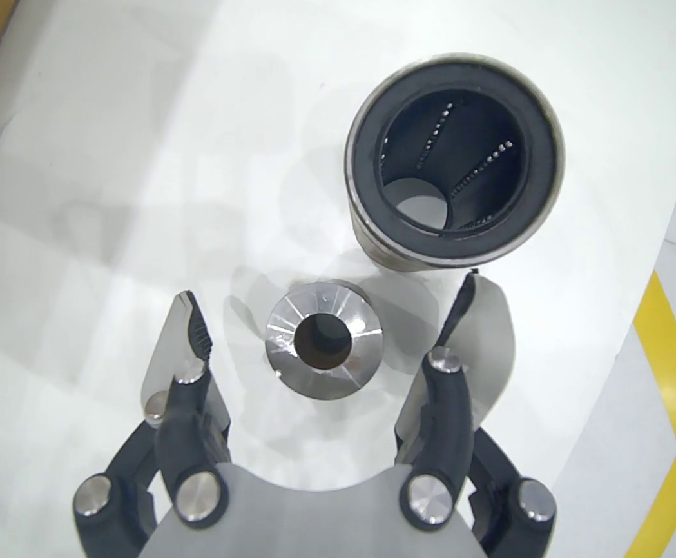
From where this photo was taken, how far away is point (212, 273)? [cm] 15
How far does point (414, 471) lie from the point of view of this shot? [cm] 6
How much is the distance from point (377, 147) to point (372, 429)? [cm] 13
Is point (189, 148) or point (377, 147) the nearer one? point (377, 147)
